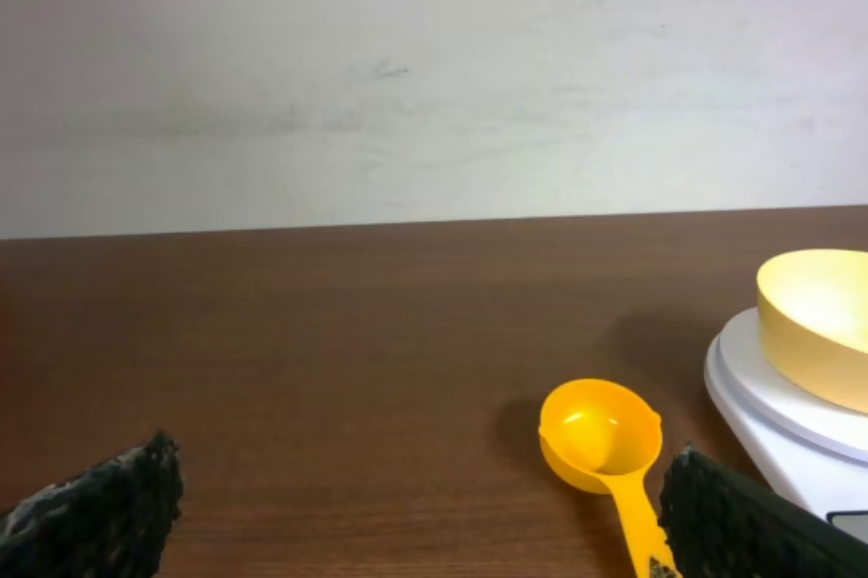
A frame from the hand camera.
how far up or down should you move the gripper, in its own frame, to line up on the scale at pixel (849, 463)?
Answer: Down by 125 millimetres
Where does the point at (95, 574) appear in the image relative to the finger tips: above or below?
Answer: Below
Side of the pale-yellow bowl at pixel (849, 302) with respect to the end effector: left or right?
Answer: Right
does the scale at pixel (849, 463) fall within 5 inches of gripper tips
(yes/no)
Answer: No
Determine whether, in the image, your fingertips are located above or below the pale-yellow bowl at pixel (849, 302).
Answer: Below
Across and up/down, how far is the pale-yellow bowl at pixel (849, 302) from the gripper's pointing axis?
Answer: Right by 272 millimetres and down by 83 millimetres
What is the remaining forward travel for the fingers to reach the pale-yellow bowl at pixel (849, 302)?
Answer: About 227 millimetres
